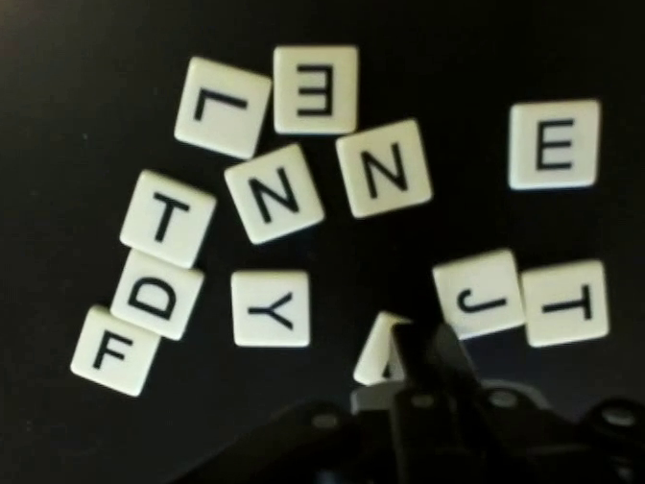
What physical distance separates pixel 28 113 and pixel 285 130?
6.0 centimetres

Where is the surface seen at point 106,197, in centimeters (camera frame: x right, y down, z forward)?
(-5.1, -1.0, 16.6)

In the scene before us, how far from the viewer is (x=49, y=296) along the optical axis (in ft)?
0.566

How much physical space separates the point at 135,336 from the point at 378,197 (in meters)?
0.069

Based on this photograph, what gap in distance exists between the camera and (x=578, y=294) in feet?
0.549

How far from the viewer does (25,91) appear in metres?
0.161

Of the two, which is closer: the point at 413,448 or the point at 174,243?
the point at 413,448

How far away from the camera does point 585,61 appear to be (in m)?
0.156

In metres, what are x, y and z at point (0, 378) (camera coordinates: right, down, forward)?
(-0.084, 0.035, 0.178)

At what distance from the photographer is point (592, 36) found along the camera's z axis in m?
0.155

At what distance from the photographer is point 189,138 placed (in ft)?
0.529

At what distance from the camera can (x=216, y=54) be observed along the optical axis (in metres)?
0.158

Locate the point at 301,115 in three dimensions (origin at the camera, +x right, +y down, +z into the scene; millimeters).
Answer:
(-5, -28, 159)

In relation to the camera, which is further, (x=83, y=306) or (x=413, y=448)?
(x=83, y=306)

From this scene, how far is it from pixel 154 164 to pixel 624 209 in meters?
0.108

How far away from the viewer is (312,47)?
0.511ft

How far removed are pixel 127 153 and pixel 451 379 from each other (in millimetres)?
89

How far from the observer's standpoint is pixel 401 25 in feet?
0.510

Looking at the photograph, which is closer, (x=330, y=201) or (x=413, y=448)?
(x=413, y=448)

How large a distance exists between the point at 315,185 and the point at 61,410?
0.089m

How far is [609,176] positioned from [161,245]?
0.104m
